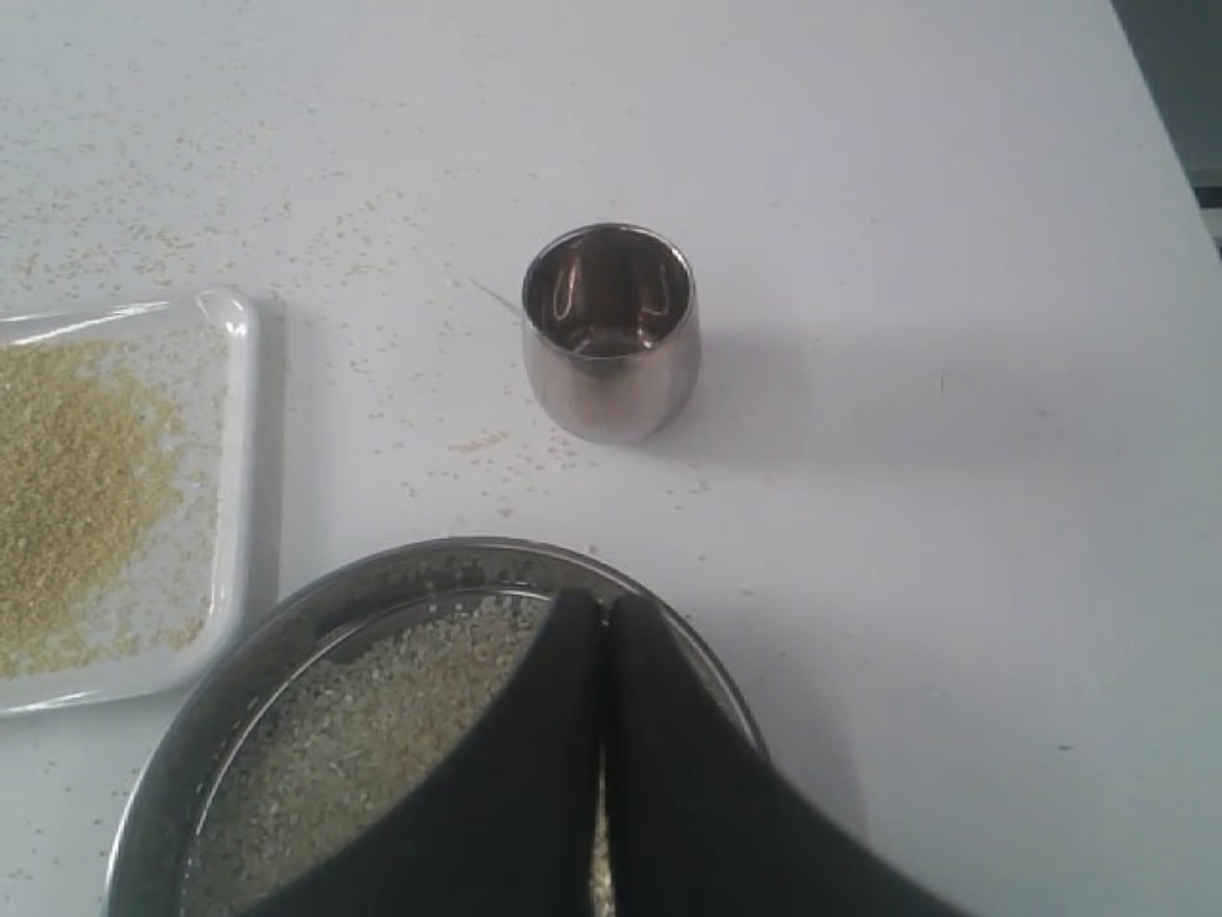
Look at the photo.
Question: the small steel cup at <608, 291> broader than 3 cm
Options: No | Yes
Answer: Yes

